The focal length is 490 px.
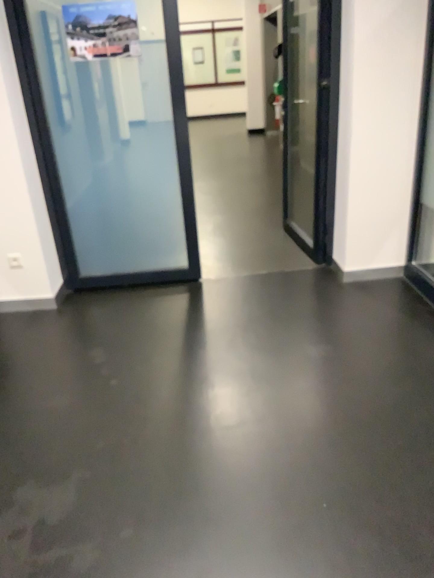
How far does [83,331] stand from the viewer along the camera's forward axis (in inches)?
112

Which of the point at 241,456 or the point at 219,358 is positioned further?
the point at 219,358

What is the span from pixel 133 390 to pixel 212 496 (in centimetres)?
74

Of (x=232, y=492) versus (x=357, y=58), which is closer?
(x=232, y=492)

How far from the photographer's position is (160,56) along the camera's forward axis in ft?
9.43

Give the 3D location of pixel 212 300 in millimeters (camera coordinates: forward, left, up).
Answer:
(3117, 23, -113)

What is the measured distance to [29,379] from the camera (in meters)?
2.44

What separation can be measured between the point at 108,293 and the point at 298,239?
1.66 metres

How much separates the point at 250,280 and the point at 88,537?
208 cm

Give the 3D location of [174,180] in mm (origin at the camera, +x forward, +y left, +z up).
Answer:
(3191, 274, 668)

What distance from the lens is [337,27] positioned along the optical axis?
2.88 metres

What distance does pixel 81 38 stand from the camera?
281 cm

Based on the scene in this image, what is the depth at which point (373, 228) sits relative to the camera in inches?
122

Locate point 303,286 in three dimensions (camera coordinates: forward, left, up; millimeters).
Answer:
(3201, -569, -27)

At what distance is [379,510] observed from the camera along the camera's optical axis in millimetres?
1605

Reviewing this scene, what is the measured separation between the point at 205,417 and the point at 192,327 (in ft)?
2.62

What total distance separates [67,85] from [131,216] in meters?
0.88

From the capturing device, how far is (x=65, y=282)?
3303 mm

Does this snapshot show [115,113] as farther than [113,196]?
No

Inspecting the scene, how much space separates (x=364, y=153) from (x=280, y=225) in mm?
1557

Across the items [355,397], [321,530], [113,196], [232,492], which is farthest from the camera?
[113,196]

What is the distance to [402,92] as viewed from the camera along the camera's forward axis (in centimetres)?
277

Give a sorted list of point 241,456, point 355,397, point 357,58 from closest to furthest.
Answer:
1. point 241,456
2. point 355,397
3. point 357,58
